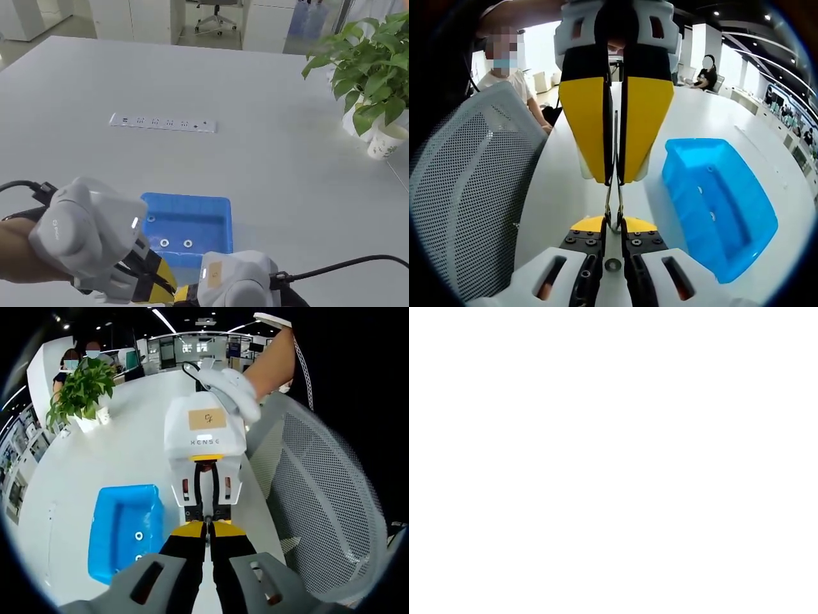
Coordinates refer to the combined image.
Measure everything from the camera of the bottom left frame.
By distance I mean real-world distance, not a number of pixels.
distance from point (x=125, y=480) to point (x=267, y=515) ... 12 inches
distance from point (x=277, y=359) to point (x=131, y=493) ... 14 inches
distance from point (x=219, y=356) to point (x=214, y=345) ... 21 inches
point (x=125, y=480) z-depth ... 10 inches
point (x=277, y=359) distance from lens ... 7 inches
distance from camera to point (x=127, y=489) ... 8 inches
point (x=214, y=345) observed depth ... 141 inches
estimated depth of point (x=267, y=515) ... 8 inches
